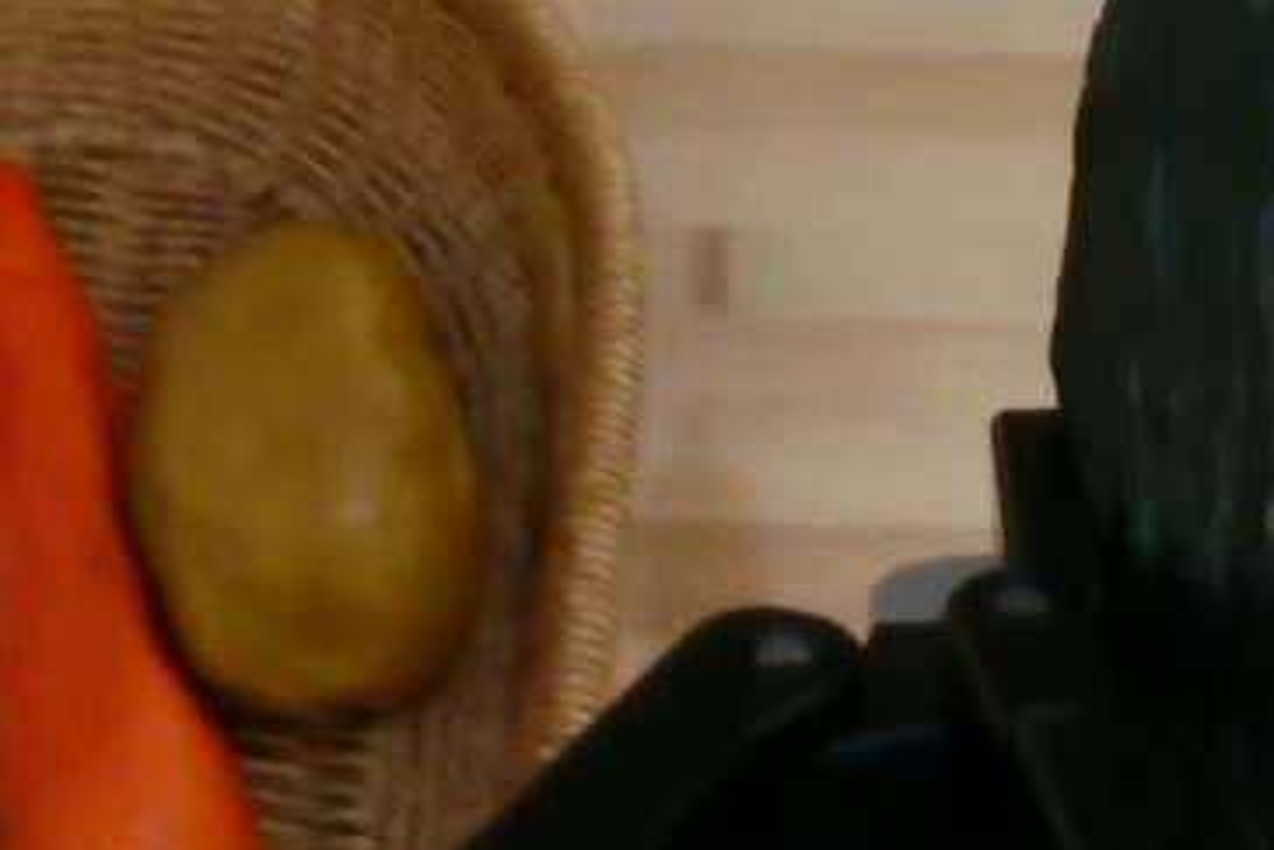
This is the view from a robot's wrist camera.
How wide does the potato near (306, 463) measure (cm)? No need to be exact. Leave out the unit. 6
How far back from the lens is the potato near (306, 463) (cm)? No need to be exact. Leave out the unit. 36
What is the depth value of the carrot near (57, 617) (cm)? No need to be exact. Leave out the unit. 37
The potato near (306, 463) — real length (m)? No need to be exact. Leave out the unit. 0.09
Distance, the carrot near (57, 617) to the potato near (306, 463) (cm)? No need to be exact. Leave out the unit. 5
